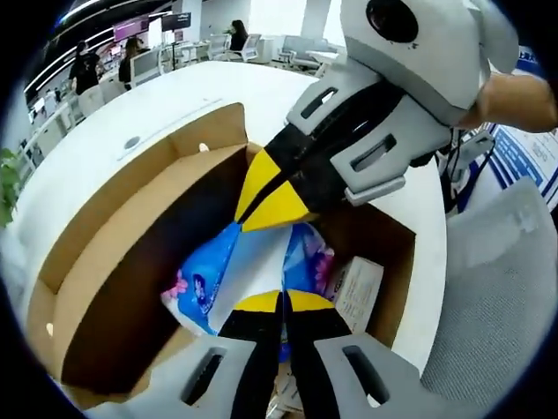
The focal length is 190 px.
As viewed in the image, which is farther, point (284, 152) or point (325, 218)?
point (325, 218)

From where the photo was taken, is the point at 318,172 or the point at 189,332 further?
the point at 189,332

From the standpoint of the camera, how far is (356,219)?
0.429 ft

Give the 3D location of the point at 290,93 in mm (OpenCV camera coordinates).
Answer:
(30, -328, 453)

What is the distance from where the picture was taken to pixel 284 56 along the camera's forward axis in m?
3.14

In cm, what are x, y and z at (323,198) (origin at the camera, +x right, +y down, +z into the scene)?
(2.1, -0.5, 8.6)

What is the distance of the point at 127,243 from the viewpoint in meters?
0.09

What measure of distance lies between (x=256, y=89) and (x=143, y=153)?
38.6cm

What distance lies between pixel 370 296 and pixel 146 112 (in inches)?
22.61

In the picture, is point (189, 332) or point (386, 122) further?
point (189, 332)

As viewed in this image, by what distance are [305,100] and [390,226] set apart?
4.02 inches

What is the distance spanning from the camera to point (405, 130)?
6.7 cm

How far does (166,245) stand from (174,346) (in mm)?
101

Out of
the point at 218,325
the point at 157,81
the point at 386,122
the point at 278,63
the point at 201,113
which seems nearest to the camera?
the point at 386,122

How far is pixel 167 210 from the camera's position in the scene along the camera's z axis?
0.328 feet

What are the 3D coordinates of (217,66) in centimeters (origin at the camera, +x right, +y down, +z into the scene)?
(-29.6, -66.6, 64.8)

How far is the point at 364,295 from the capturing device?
0.348 ft

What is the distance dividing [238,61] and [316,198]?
11.132 feet

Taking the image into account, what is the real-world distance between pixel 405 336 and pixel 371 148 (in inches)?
8.17

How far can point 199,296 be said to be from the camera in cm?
10.1

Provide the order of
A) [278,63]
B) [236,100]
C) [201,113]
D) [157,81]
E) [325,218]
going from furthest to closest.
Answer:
1. [278,63]
2. [157,81]
3. [236,100]
4. [201,113]
5. [325,218]

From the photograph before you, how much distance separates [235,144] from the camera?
15.3cm

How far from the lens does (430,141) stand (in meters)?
0.06
